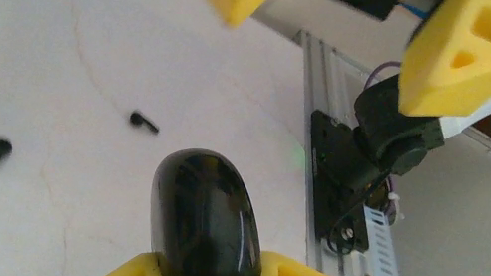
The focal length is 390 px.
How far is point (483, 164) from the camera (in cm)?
74.8
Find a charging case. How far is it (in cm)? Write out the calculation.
Location: (205, 253)
Endpoints: (159, 265), (259, 245)
Span in pixels = √((259 - 159)² + (265 - 245)²) = 102 px
Real span ≈ 2.0 cm
Depth = focal length × real span / span in pixels = 390 × 2.0 / 102 = 7.6 cm
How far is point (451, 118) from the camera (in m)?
0.366
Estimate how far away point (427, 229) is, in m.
0.535
